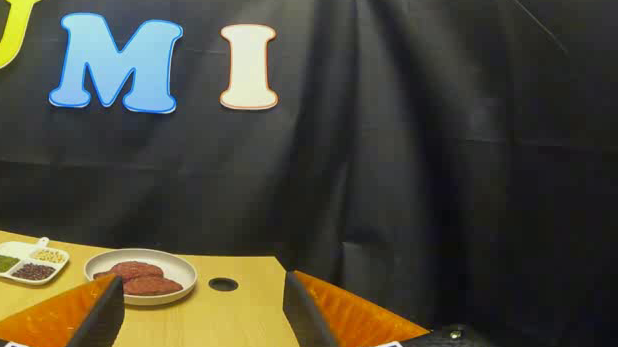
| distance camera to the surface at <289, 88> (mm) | 941 |
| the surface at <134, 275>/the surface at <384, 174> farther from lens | surface at <384, 174> |
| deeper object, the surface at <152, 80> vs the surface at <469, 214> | surface at <152, 80> |
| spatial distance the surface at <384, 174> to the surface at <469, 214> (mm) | 288 |
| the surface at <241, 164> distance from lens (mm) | 886 |
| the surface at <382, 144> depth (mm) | 907 |
